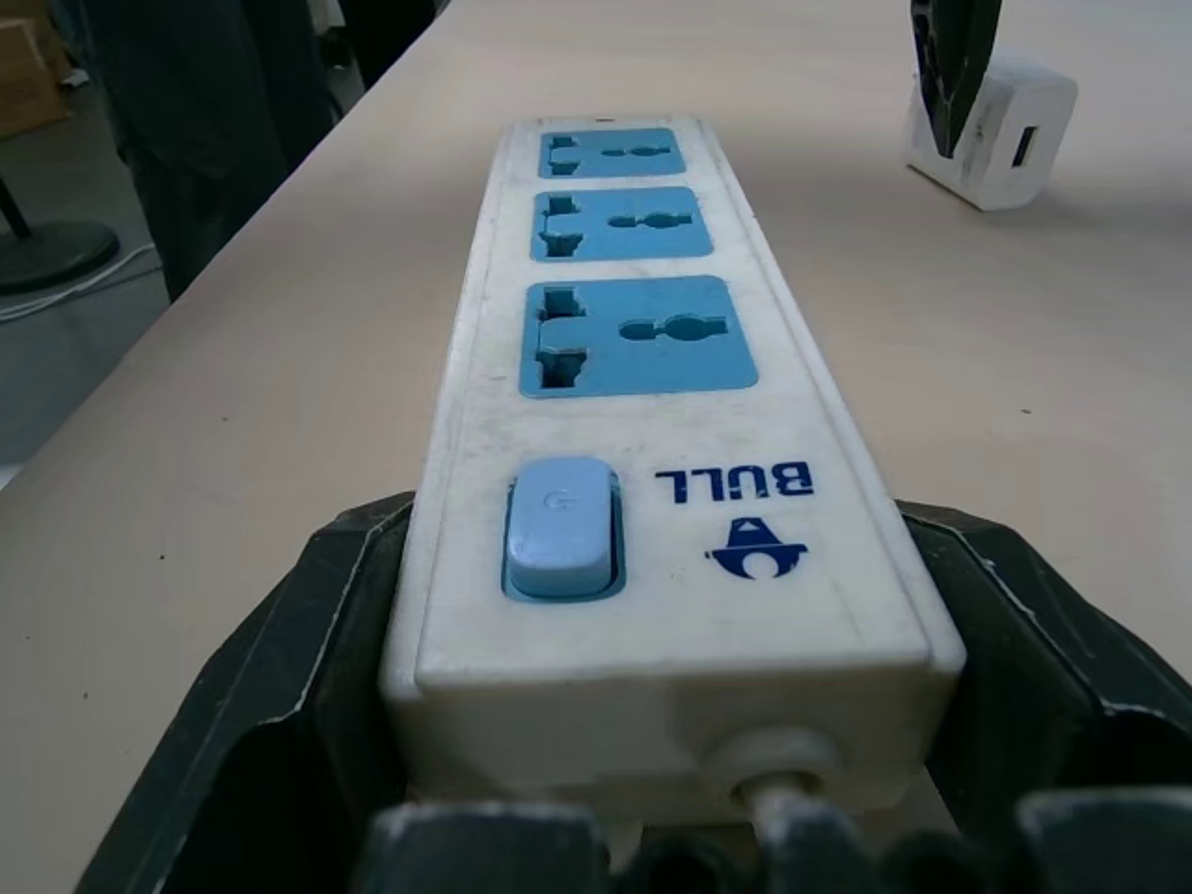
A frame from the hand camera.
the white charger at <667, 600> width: 2.0 in
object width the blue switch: 0.4 in
